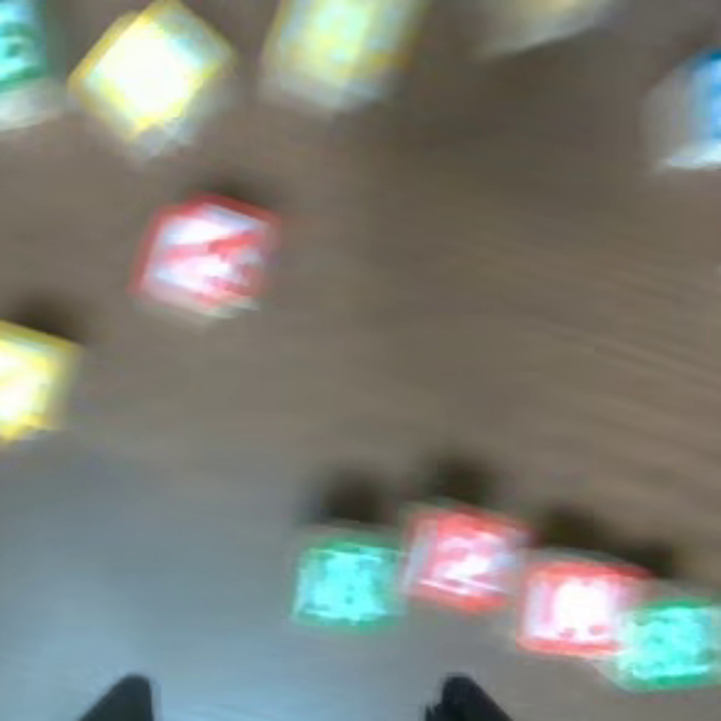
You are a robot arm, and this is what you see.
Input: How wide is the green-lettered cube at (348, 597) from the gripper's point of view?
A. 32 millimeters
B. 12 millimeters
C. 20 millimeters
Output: A
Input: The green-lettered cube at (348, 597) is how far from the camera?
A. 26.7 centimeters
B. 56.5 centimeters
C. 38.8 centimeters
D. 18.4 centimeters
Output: A
